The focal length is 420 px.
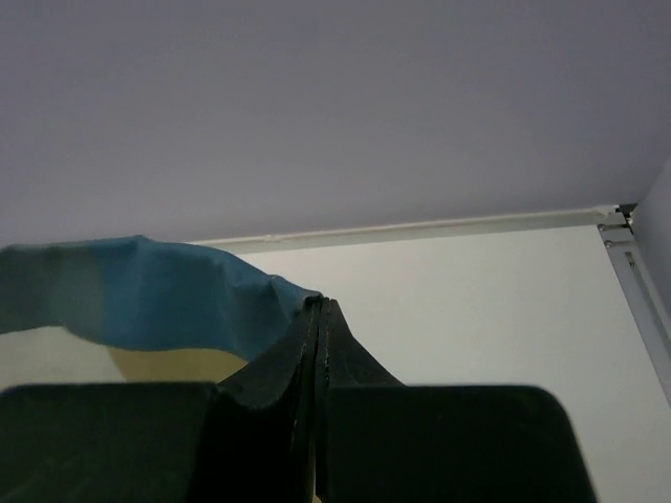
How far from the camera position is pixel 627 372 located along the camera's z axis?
1.558 feet

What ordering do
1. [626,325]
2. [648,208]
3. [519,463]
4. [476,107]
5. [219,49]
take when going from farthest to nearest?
[648,208] → [626,325] → [476,107] → [219,49] → [519,463]

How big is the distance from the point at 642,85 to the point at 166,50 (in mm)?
502

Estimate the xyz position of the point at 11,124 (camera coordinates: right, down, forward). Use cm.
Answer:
(-39.6, -15.8, 49.7)

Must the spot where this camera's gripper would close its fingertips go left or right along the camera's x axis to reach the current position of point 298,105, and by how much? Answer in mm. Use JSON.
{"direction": "left", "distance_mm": 39}

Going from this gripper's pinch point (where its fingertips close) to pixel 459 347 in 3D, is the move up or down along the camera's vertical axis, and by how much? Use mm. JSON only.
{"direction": "down", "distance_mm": 98}

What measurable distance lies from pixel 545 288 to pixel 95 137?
2.008 ft

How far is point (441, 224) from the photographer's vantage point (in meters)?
0.635

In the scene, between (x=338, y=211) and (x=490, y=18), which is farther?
(x=338, y=211)

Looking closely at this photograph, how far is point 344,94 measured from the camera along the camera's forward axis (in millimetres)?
458

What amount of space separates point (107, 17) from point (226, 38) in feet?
0.364

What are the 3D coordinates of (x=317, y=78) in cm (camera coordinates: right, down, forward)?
(-2.2, -18.8, 44.1)

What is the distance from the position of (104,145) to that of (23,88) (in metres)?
0.097

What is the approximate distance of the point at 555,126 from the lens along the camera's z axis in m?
0.488

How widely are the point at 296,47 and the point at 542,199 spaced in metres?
0.409

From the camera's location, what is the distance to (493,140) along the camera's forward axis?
510mm

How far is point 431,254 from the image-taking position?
0.608 meters

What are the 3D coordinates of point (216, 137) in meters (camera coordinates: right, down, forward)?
(-0.150, -0.145, 0.512)

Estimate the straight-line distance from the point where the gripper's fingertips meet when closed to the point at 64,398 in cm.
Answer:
11.7

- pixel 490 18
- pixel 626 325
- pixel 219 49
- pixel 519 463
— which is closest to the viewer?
pixel 519 463

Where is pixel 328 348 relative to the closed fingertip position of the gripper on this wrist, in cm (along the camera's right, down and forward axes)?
(0.3, 0.3, -5.2)

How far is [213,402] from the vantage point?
3.3 cm

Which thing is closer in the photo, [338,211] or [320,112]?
[320,112]

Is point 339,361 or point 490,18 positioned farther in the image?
point 490,18

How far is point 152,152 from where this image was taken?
1.753 feet

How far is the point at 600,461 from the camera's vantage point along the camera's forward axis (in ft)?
1.417
